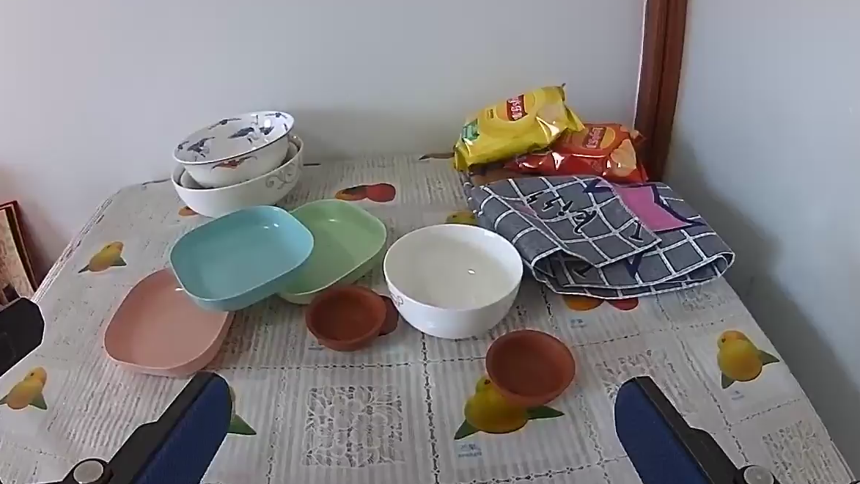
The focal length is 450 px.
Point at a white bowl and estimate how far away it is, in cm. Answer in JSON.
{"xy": [453, 279], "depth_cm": 43.4}
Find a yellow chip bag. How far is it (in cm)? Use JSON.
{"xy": [523, 124], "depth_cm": 58.5}
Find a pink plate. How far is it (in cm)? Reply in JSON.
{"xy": [156, 332], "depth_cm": 40.2}
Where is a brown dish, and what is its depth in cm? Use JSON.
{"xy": [531, 365], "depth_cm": 34.9}
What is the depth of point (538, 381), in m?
0.336
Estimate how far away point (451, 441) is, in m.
0.318
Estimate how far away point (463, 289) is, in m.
0.428
